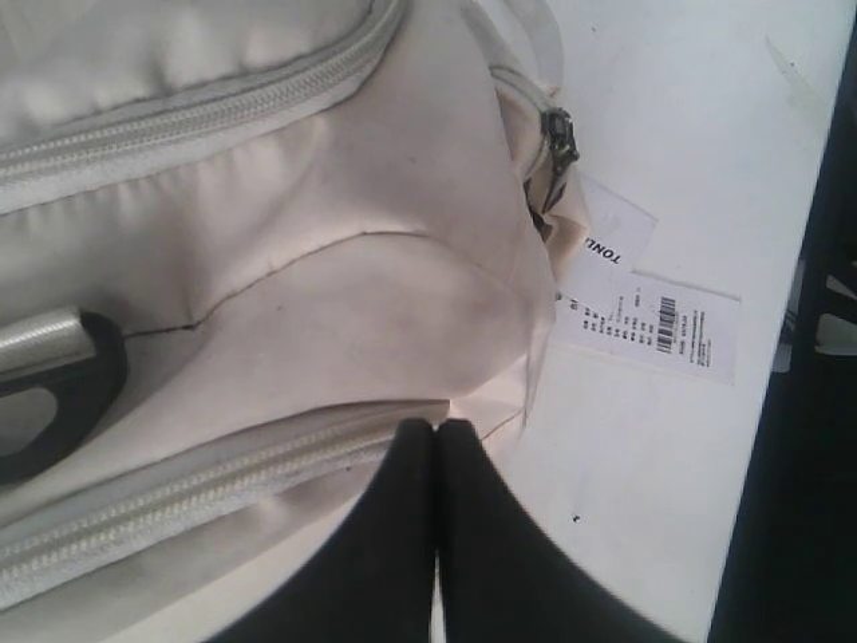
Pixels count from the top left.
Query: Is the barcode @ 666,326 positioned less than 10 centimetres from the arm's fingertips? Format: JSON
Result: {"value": false}
